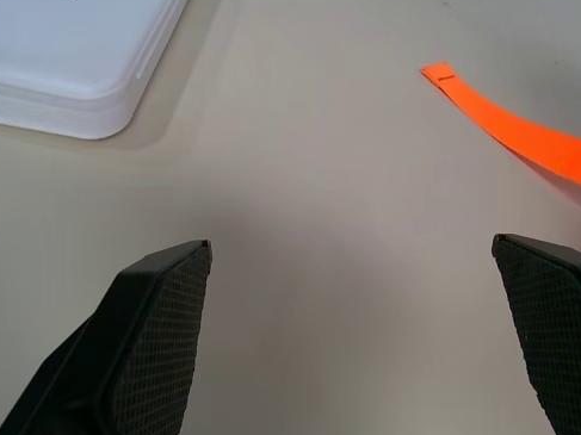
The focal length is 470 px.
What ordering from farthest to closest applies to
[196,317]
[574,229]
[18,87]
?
[574,229], [18,87], [196,317]

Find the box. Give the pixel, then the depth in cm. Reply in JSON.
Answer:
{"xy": [75, 11], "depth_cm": 20.0}

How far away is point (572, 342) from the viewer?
0.227ft

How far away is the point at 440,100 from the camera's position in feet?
0.962

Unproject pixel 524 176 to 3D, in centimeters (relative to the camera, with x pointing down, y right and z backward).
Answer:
(-2.4, 13.9, -27.1)

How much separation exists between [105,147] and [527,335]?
182 millimetres

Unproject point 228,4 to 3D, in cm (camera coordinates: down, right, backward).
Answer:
(-13.4, -3.9, -29.6)

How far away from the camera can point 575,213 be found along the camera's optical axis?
0.260m

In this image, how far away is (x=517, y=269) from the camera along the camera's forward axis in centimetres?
9.0

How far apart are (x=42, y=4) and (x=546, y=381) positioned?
8.77 inches

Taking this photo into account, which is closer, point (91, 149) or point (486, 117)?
point (91, 149)

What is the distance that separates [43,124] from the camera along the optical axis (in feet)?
0.619

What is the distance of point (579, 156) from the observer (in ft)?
0.838

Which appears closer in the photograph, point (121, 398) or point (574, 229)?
point (121, 398)

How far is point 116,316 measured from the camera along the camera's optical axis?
0.067 m

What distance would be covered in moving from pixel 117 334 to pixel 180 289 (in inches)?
0.77

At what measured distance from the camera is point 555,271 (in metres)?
0.075
